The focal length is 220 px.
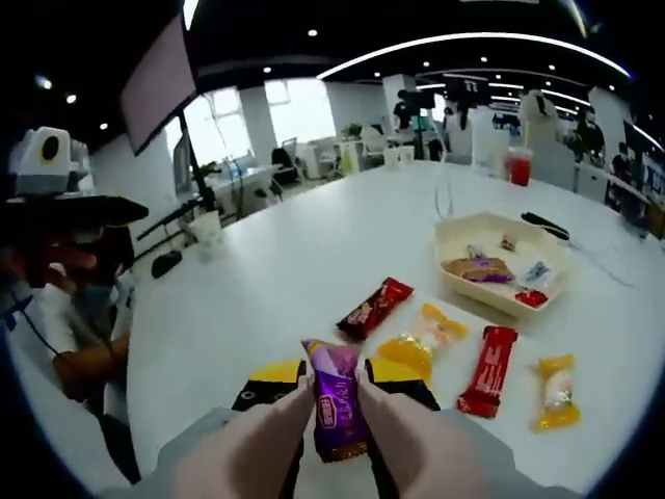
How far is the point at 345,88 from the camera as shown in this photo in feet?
15.501

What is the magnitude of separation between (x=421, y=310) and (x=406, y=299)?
24 millimetres

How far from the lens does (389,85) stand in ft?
15.234

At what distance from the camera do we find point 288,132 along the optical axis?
14.646 ft

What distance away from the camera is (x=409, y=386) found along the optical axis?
0.078m

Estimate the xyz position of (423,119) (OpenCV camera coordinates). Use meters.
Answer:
(1.486, -2.370, 3.002)

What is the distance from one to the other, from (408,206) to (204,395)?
487 millimetres

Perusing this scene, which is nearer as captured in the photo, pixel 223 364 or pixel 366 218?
pixel 223 364

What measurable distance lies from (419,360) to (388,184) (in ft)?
1.883

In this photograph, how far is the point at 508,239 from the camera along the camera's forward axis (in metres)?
0.264

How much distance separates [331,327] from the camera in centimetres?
21.9

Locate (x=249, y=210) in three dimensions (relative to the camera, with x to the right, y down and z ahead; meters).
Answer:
(-1.064, -0.578, 2.511)

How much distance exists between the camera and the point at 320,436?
8.0cm

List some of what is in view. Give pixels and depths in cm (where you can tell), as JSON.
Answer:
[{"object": "pale container", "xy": [457, 231], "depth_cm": 30.0}, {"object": "yellow-wrapped sweet", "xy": [421, 338], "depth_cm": 16.5}, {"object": "white table", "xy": [312, 260], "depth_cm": 33.8}, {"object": "dark red bar", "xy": [374, 307], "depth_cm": 21.5}, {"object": "purple-wrapped snack", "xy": [335, 400], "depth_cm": 9.4}, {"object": "red drink cup", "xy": [517, 166]}]

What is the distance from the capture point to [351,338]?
0.203 m

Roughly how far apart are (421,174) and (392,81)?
239.54 inches

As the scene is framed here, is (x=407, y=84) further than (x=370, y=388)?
Yes

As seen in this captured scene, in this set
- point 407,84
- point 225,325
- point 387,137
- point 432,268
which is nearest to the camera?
point 225,325
